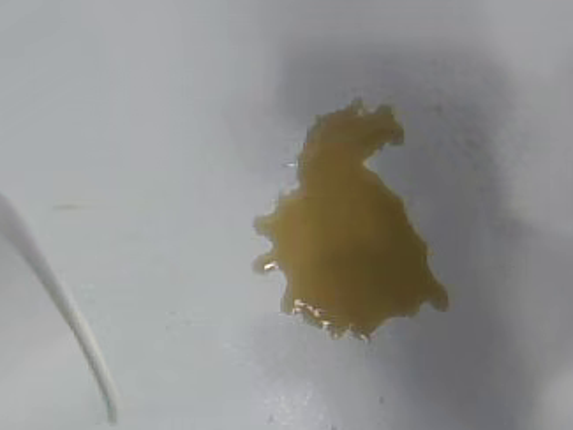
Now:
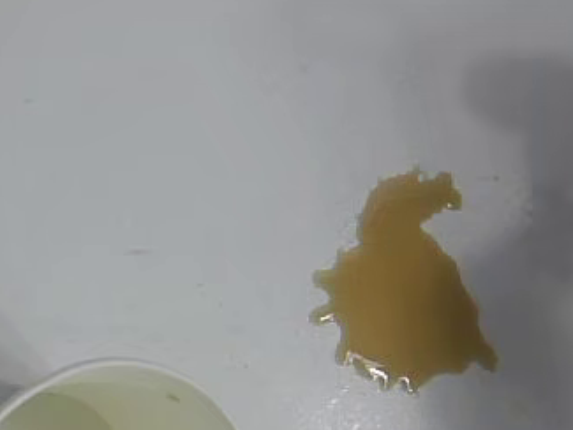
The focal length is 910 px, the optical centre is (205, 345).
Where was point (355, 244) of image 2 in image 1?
[296, 186]
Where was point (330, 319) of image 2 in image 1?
[274, 267]
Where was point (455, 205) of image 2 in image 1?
[398, 139]
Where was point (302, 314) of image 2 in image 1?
[245, 263]
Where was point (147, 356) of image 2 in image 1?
[81, 319]
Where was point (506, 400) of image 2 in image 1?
[460, 340]
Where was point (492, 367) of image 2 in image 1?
[443, 306]
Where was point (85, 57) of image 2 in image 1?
out of view
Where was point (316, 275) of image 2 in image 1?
[257, 221]
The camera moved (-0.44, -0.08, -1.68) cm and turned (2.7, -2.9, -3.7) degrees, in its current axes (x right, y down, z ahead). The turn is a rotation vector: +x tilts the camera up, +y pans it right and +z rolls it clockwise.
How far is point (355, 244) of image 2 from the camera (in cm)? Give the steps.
In image 1: (296, 186)
Lens distortion: small
With the camera's turn undone = (296, 186) rotated by (-2.7, 2.9, 3.7) degrees = (351, 237)
Parallax in y = 237 − 244 = -7 px, too small to triangulate
Estimated depth ≈ 31.5 cm
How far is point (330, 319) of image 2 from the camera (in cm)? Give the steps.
In image 1: (274, 267)
Lens distortion: small
With the camera's turn undone = (274, 267) rotated by (-2.7, 2.9, 3.7) degrees = (324, 316)
Parallax in x = 324 − 330 = -6 px, too small to triangulate
Estimated depth ≈ 31.1 cm
